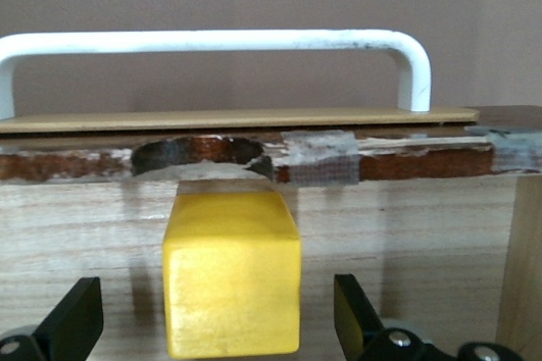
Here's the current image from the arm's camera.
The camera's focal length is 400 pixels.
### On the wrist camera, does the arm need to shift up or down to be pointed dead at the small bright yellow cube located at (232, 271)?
up

